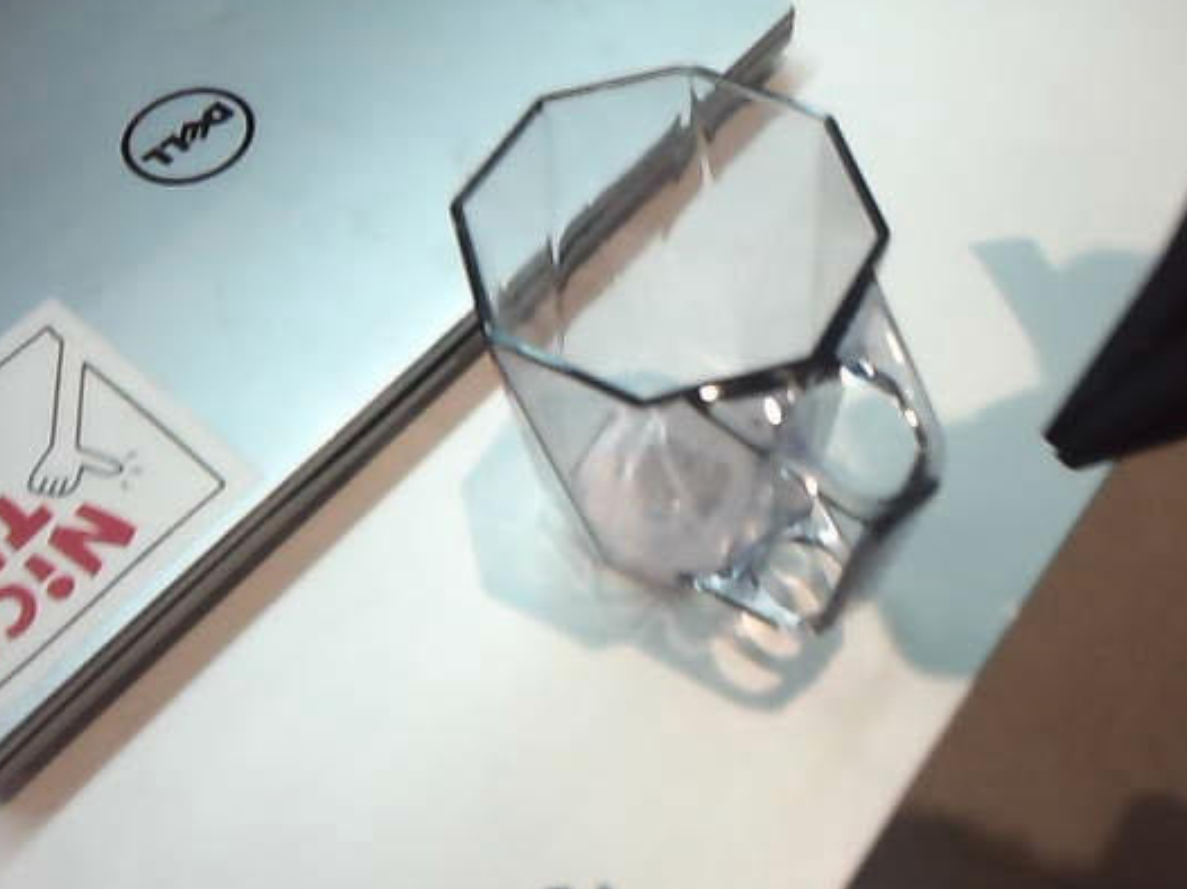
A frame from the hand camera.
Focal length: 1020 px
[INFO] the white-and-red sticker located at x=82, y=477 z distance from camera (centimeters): 26
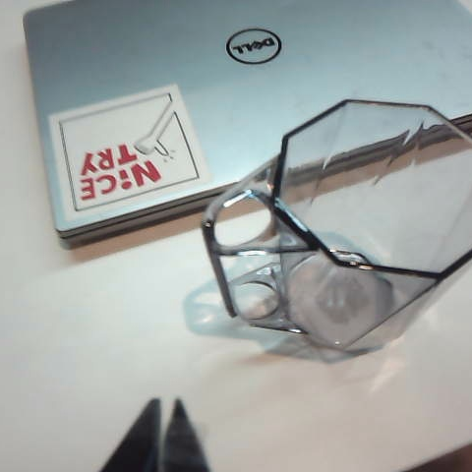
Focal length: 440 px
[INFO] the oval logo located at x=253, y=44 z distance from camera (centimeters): 33
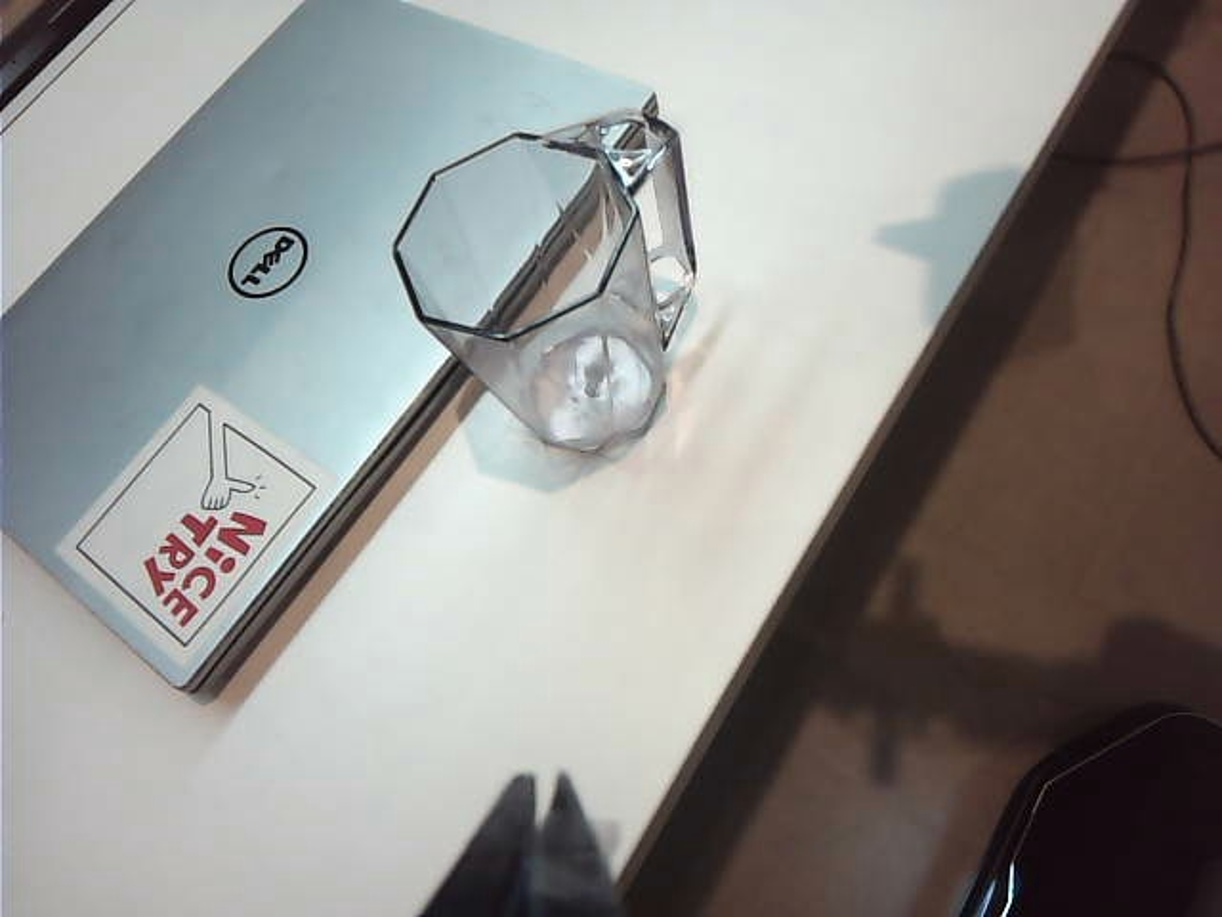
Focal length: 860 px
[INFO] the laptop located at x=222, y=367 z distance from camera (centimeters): 38
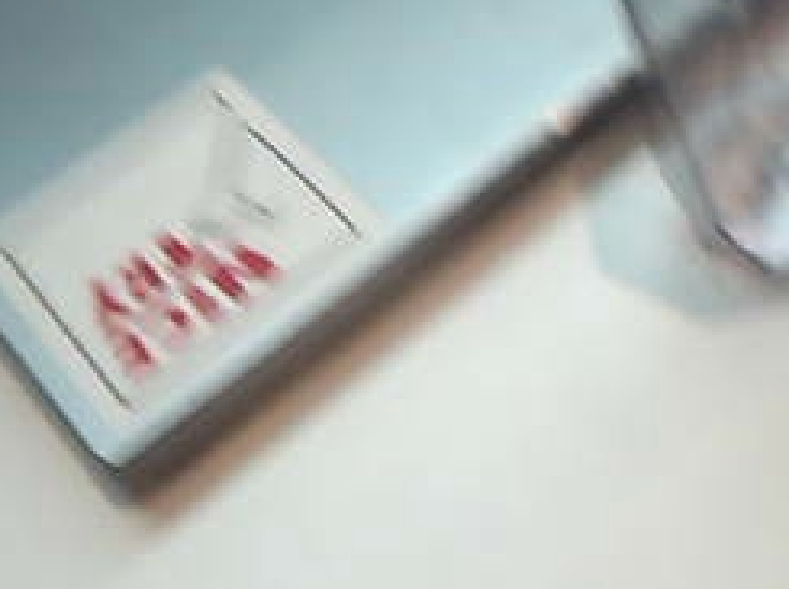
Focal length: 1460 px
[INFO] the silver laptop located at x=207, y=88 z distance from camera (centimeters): 43
